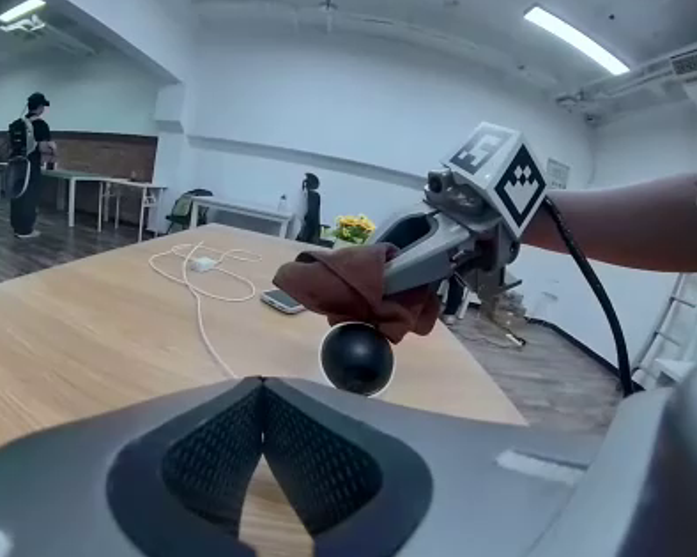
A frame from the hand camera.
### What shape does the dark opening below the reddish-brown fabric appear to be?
Round

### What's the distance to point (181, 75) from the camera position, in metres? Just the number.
2.20

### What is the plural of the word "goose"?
Geese

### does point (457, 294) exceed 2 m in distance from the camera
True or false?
True.

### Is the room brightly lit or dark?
Fairly bright, with ceiling lights on

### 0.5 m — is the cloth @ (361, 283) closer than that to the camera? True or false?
True.

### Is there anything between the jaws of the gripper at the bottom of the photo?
No, they look empty

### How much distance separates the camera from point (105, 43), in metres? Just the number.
1.92

